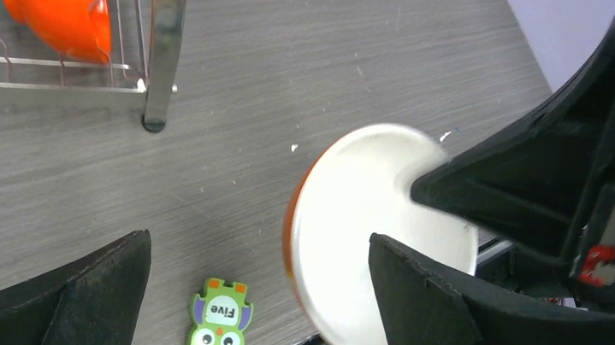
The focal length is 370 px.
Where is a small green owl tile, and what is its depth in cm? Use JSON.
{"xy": [220, 318], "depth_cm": 32.2}
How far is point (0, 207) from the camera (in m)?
0.300
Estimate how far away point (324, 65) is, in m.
0.457
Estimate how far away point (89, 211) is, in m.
0.323
